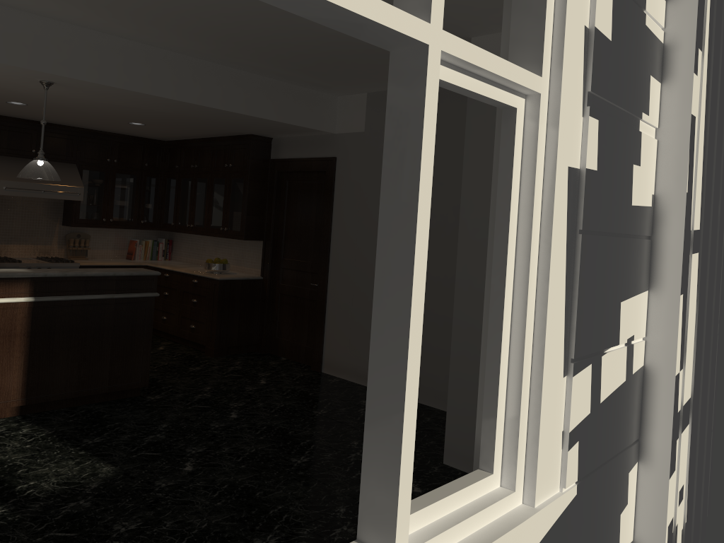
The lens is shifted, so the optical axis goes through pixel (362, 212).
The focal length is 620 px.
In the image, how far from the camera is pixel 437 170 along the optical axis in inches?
230

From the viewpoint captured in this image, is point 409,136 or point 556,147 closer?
point 409,136

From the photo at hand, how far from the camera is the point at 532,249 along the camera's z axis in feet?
7.96

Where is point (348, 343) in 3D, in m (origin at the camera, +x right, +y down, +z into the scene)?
(-0.14, 1.36, 6.49)

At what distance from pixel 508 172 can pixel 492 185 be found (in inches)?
7.7

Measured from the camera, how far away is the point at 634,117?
10.0ft

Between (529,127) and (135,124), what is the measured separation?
18.8 feet

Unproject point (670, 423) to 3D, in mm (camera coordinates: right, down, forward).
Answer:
(1588, 1087, 3212)

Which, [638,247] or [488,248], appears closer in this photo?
[488,248]

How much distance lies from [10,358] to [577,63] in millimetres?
4390

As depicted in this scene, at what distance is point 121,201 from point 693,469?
7.12m

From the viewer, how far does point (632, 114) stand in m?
3.02

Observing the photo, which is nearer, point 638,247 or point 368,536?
point 368,536

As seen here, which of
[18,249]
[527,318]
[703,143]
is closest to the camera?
[527,318]

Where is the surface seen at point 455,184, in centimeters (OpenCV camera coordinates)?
(85, -25, 568)

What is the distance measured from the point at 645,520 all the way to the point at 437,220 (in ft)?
10.1

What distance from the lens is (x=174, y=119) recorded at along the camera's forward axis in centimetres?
661

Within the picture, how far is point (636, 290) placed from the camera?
316cm

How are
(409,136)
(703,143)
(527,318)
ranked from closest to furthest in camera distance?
(409,136)
(527,318)
(703,143)

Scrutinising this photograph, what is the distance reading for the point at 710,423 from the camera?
394 cm

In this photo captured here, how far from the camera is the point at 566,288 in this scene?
2.56 meters

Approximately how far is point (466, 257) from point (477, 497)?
7.12 feet

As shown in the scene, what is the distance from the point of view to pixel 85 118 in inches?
275
